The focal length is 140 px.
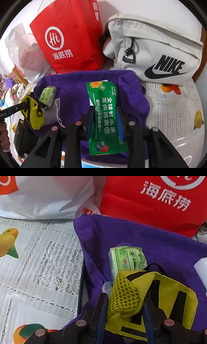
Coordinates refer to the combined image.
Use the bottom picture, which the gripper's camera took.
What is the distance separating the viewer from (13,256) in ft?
0.628

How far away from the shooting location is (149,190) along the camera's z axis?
0.207 metres

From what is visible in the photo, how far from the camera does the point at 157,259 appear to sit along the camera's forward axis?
23.5 centimetres

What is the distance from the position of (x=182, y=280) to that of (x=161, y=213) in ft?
0.447

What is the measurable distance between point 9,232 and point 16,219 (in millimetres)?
34

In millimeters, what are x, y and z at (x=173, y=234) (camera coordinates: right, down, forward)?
(133, -52, 235)

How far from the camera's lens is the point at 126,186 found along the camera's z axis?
21.3cm

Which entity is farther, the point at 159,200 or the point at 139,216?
the point at 139,216

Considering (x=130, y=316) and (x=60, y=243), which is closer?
(x=130, y=316)

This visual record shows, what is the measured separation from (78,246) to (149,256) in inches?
5.02

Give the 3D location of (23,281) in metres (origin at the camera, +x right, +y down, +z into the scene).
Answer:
(-0.120, 0.030, 0.176)

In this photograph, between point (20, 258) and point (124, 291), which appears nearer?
point (124, 291)

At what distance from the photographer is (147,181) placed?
19.4cm

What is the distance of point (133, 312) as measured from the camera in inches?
4.15

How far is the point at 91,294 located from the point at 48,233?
0.135m

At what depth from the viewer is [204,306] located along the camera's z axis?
197 millimetres

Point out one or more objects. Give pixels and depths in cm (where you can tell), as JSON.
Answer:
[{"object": "yellow pouch", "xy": [162, 301], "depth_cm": 12.6}, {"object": "purple towel", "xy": [159, 245], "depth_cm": 24.4}, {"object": "fruit-print cloth", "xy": [4, 274]}, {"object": "green tissue pack", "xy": [126, 259], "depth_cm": 18.7}]

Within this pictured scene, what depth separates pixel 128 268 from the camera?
180 mm
